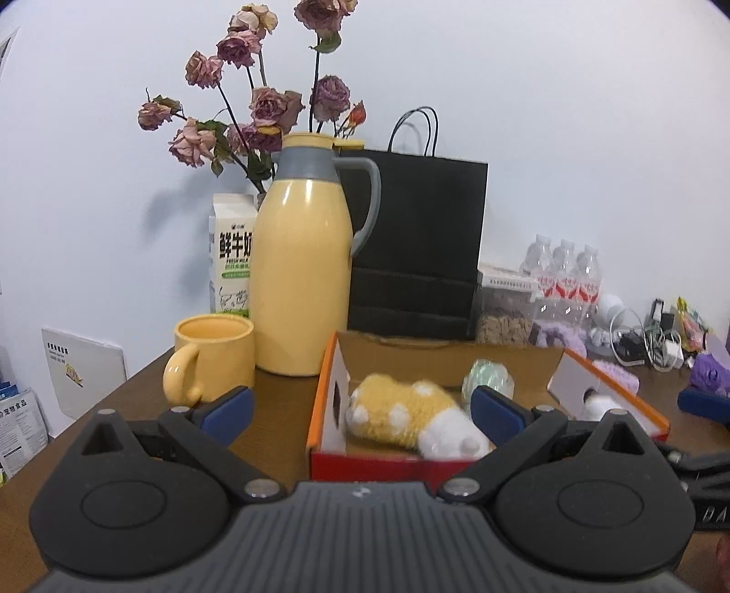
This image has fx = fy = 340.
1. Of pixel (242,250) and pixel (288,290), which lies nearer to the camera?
pixel (288,290)
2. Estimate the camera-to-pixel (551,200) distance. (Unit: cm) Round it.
61
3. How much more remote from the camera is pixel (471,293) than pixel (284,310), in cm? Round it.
14
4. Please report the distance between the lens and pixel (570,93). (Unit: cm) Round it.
54
